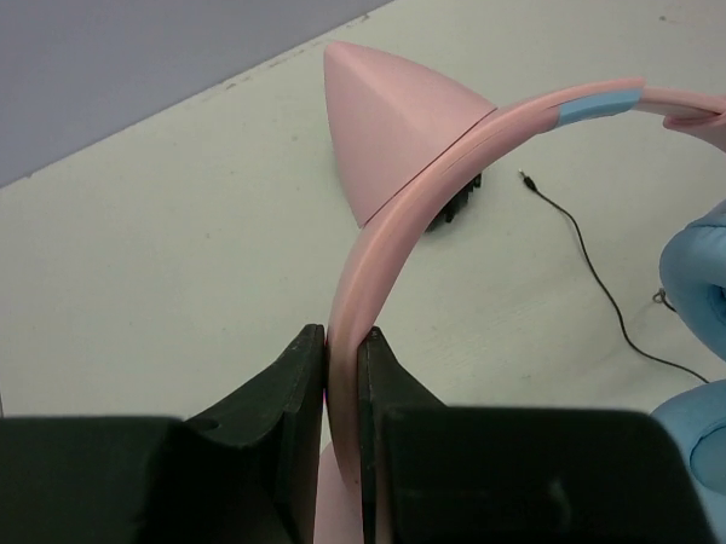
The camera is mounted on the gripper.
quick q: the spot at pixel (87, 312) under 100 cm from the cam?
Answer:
Yes
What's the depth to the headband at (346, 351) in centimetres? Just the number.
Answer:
12.2
